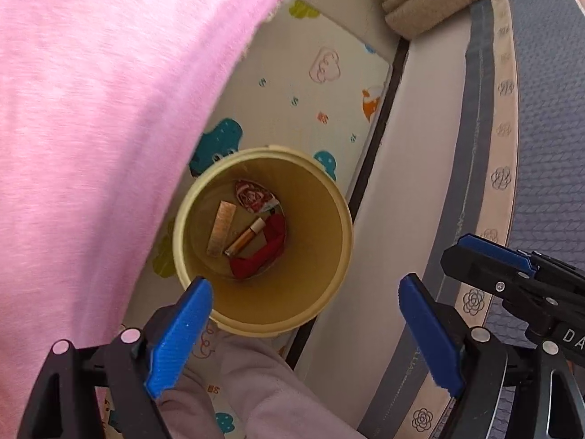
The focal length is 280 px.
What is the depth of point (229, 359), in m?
0.50
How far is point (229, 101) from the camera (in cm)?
64.9
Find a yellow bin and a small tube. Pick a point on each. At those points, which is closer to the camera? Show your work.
Yellow bin: pixel (240, 308), depth ≈ 46.4 cm
Small tube: pixel (258, 225), depth ≈ 64.8 cm
Comparison: 46.4 < 64.8
Closer to the camera: yellow bin
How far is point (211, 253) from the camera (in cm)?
61.4
